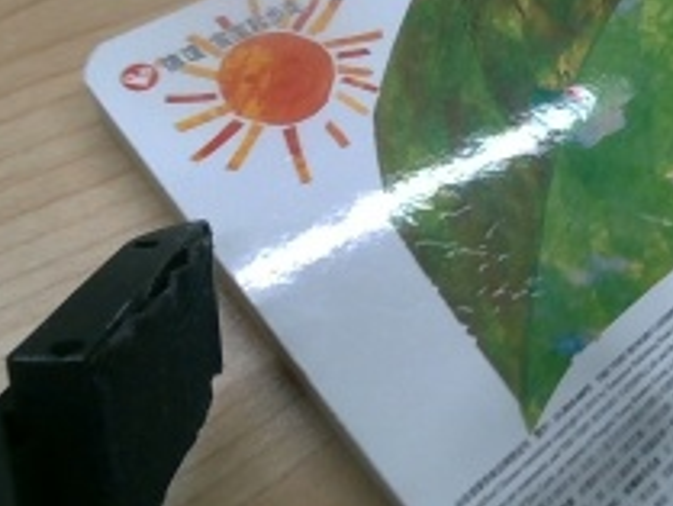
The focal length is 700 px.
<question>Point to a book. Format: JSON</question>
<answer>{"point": [545, 207]}</answer>
